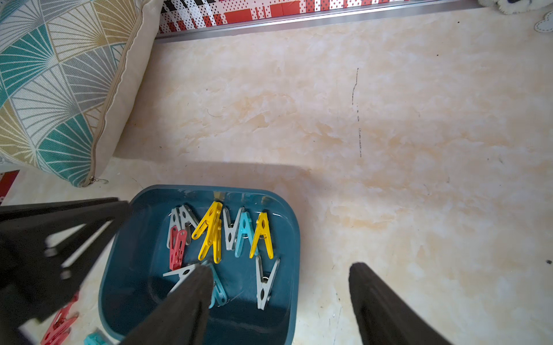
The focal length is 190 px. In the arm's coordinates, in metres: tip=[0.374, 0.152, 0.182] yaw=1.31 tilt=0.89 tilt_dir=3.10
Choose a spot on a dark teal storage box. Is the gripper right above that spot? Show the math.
Dark teal storage box: pixel (135, 286)
Where the gripper would land: (311, 267)
Offset right in the picture ≈ -0.238 m
Offset up in the picture ≈ -0.027 m
Picture right, in the arm's axes = (cos(yaw), sin(yaw)) = (cos(1.31), sin(1.31)) = (0.258, 0.966)
Picture up, in the arm's axes = (-sin(yaw), cos(yaw)) = (-0.966, 0.258)
Move = offset right * picture right + offset up * picture up = -0.238 * (0.258, 0.966) + (-0.027) * (-0.966, 0.258) = (-0.035, -0.237) m
Goal = tip + move = (0.374, 0.152) + (-0.035, -0.237) = (0.339, -0.085) m
Distance to move = sqrt((-0.035)^2 + (-0.237)^2) = 0.240 m
Lined up (within 0.02 m)? 0.240 >= 0.02, so no
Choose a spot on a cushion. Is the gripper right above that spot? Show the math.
Cushion: pixel (75, 47)
Where the gripper would land: (311, 267)
Offset right in the picture ≈ -0.325 m
Offset up in the picture ≈ 0.281 m
Picture right, in the arm's axes = (cos(yaw), sin(yaw)) = (cos(1.31), sin(1.31)) = (0.258, 0.966)
Picture up, in the arm's axes = (-sin(yaw), cos(yaw)) = (-0.966, 0.258)
Move = offset right * picture right + offset up * picture up = -0.325 * (0.258, 0.966) + 0.281 * (-0.966, 0.258) = (-0.355, -0.241) m
Goal = tip + move = (0.374, 0.152) + (-0.355, -0.241) = (0.019, -0.089) m
Distance to move = sqrt((-0.355)^2 + (-0.241)^2) = 0.429 m
Lined up (within 0.02 m)? 0.429 >= 0.02, so no
